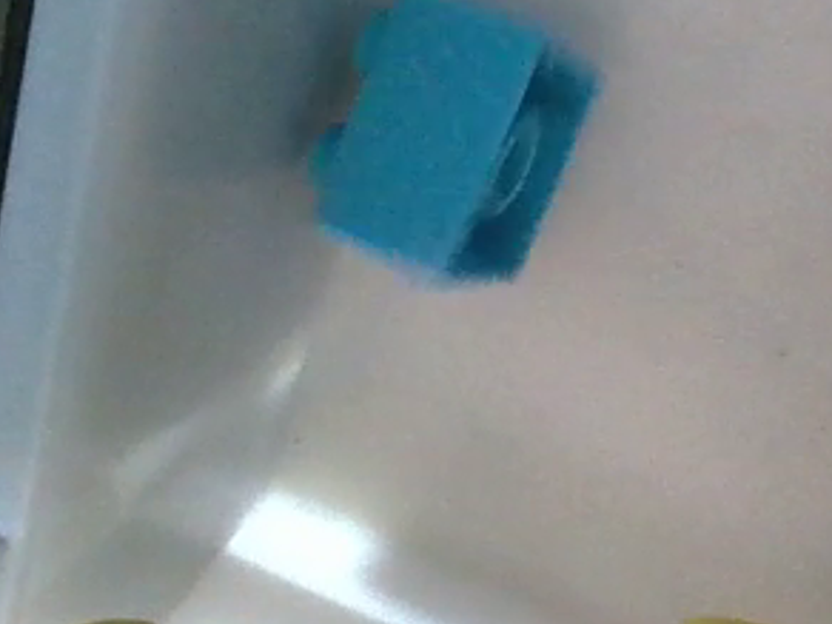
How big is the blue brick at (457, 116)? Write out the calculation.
Real size ≈ 3.2 cm
Edges: (399, 263), (500, 11)
Size in the image = sqrt((500 - 399)^2 + (263 - 11)^2) = 271 px
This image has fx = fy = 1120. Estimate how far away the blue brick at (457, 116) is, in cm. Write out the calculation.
Depth = focal length * real size / size in the image = 1120 * 3.2 / 271 = 13.2 cm
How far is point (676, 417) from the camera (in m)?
0.166
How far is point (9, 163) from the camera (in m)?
0.102
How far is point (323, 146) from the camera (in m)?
0.142
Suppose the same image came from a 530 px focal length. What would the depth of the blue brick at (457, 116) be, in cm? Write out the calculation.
Depth = focal length * real size / size in the image = 530 * 3.2 / 271 = 6.3 cm
